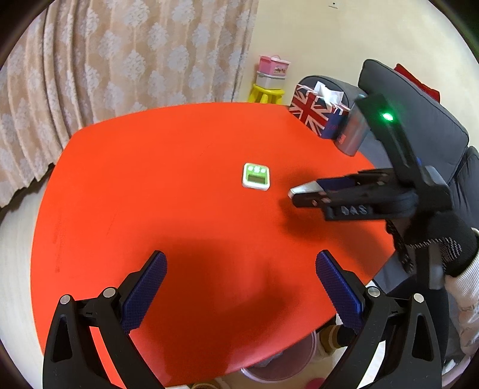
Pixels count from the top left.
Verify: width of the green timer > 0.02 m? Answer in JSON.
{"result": true}
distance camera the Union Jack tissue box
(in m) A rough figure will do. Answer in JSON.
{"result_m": 0.40}
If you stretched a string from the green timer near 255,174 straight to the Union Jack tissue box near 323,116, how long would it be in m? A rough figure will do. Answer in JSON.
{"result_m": 0.28}
